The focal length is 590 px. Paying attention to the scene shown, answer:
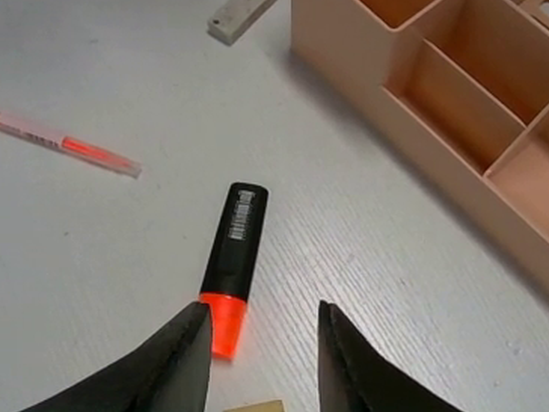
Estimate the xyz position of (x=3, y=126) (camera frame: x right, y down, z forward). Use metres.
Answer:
(-0.175, -0.051, 0.390)

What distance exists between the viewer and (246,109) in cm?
39.7

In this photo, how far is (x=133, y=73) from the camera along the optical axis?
410 mm

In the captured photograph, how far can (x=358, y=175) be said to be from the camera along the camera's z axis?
0.375 m

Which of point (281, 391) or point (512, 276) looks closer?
point (281, 391)

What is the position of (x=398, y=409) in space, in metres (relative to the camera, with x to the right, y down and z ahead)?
(0.017, 0.029, 0.080)

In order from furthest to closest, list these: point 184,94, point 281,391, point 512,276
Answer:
point 184,94 → point 512,276 → point 281,391

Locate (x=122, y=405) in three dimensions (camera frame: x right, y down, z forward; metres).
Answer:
(-0.021, 0.028, 0.082)

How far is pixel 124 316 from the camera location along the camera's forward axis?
13.32 inches

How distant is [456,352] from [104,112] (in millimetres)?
268

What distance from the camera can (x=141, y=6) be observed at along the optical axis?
435mm

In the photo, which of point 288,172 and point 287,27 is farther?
point 287,27

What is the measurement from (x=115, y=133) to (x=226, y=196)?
0.087 m

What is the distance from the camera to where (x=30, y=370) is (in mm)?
326

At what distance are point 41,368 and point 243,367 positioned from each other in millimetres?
113

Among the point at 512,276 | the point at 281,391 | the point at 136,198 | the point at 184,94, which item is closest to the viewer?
the point at 281,391

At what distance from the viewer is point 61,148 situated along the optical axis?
1.255 feet

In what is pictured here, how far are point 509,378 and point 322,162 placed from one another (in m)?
0.170

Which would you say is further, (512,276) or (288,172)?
(288,172)

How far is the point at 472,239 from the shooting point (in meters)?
0.355

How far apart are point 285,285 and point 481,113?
15.0 cm

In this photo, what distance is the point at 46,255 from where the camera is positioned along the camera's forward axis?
0.355 m

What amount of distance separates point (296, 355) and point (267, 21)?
23.6cm
